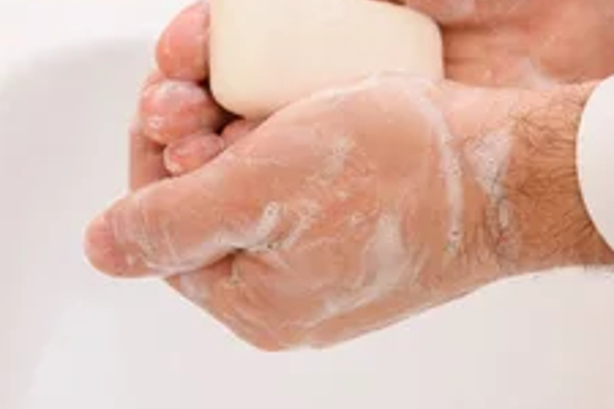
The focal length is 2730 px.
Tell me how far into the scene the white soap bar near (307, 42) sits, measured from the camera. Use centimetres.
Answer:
Approximately 103.2 centimetres.
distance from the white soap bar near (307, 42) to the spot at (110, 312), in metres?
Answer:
Close to 0.190 metres.
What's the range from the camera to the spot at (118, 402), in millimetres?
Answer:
Estimated at 1105 millimetres.
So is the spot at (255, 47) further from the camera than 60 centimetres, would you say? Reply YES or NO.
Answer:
YES
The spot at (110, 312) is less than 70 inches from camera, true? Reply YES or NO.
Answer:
YES
